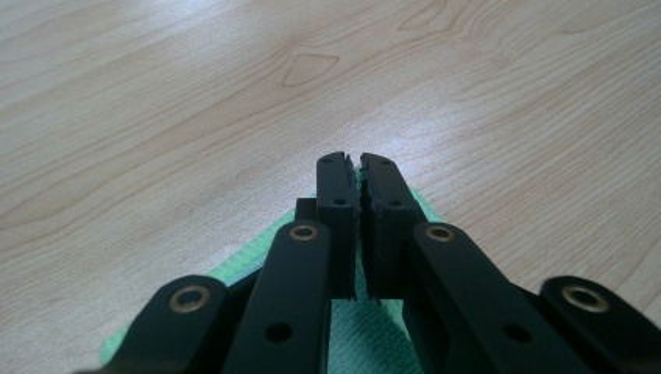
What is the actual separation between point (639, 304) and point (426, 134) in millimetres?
108

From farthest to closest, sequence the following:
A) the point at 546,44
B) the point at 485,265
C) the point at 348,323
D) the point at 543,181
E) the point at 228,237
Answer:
1. the point at 546,44
2. the point at 543,181
3. the point at 228,237
4. the point at 348,323
5. the point at 485,265

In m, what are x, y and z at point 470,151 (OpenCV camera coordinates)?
(0.062, -0.016, 0.151)

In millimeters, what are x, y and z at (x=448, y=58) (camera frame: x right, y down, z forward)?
(59, -65, 169)

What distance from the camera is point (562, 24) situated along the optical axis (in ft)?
0.607

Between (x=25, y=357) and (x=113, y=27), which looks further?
(x=113, y=27)

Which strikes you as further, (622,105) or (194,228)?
(622,105)

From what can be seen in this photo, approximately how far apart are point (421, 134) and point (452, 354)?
110mm

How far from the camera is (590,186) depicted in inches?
5.91

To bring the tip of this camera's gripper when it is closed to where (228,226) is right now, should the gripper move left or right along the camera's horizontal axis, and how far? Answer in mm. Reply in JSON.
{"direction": "left", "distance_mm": 44}

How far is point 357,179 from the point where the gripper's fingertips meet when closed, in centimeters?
0.5

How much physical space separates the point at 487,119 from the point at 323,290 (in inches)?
5.24

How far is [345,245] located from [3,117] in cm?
15.3

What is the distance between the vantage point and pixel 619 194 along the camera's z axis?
15.0 centimetres

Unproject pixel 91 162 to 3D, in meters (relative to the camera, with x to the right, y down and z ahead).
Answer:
(-0.096, -0.010, 0.134)

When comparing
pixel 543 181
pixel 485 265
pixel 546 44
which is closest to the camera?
pixel 485 265

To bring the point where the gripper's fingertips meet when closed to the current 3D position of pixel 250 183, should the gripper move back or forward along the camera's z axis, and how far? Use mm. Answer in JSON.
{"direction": "forward", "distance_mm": 29}

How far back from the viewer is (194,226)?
0.129 metres

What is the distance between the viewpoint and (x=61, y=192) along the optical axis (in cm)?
12.9

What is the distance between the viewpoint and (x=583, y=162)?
0.506 ft

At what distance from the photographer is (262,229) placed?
131 millimetres

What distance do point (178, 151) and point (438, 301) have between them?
0.118 metres

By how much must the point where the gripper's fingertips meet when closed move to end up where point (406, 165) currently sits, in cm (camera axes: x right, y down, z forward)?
(2.8, -0.4, 3.8)

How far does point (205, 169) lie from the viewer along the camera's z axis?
5.41 inches

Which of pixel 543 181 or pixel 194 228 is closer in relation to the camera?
pixel 194 228

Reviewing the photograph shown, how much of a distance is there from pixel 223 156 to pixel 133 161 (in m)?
0.036

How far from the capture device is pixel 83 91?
5.71 inches
